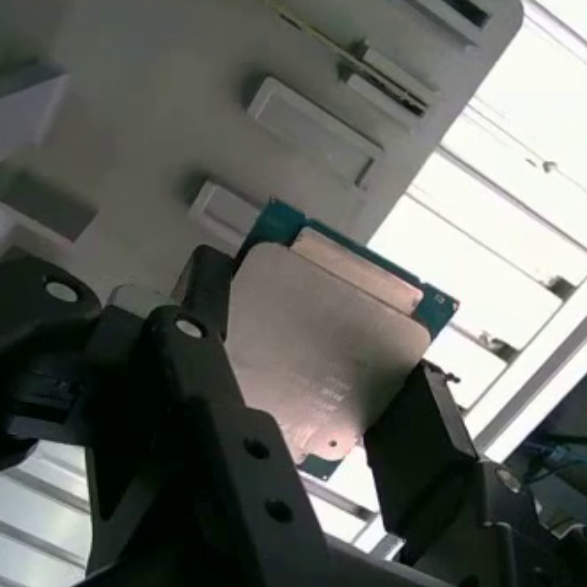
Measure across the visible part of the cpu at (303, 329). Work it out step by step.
Physical span: about 4.2 cm
Opposite edges: (232, 277), (392, 394)
Span in pixels = sqrt((392 - 232)^2 + (394 - 277)^2) = 198 px
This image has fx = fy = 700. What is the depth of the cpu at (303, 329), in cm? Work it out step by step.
Depth = focal length * physical span / span in pixels = 700 * 4.2 / 198 = 14.8 cm
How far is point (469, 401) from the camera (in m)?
0.356
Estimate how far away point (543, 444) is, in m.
1.283
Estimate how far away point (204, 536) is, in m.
0.077
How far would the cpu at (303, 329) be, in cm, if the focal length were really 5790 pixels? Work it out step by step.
Depth = focal length * physical span / span in pixels = 5790 * 4.2 / 198 = 122.8 cm
